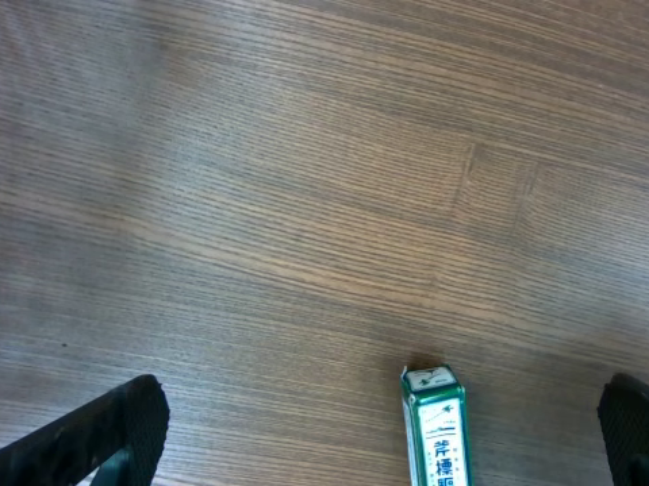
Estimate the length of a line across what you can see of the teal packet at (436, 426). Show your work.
True size ≈ 3.0 cm
Endpoints: (408, 429), (466, 424)
Size in pixels = √((466 − 408)² + (429 − 424)²) = 58 px
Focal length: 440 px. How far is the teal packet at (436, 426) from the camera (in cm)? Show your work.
Distance = focal length × true size / size in pixels = 440 × 3.0 / 58 = 22.8 cm
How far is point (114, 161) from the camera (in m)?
0.219
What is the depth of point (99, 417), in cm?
7.4
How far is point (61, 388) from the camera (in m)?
0.229
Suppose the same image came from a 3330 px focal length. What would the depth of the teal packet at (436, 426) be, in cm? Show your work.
Distance = focal length × true size / size in pixels = 3330 × 3.0 / 58 = 172.2 cm
